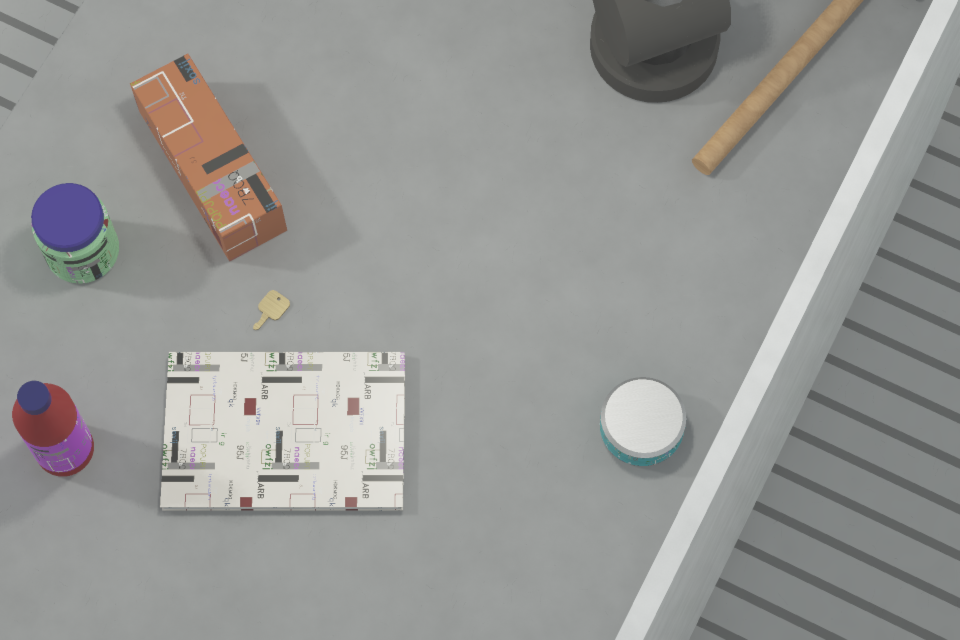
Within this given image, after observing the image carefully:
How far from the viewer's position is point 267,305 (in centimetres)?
227.8

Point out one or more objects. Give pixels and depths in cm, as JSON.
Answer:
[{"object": "jar", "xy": [74, 233], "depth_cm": 221.0}, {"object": "can", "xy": [642, 421], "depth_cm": 219.5}]

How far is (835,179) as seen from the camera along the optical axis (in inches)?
91.59

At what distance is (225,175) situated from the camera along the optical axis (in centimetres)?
226.2

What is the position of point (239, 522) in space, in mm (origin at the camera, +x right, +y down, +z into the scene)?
(-239, 201, 2197)

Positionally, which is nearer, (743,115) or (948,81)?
(743,115)

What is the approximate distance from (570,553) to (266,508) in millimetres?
305

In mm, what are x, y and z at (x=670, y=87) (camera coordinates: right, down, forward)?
(201, -245, 2331)

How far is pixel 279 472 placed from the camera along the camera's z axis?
86.73 inches

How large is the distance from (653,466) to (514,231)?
0.956 feet

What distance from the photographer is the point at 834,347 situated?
120.89 inches

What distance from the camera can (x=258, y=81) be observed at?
237.5 centimetres

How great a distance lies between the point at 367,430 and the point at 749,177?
487 millimetres

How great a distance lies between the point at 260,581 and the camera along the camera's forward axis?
7.137ft

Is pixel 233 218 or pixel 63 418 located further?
pixel 233 218

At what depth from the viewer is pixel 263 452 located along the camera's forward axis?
7.253 ft

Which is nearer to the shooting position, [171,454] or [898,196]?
[171,454]

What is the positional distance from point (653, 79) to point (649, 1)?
118 millimetres
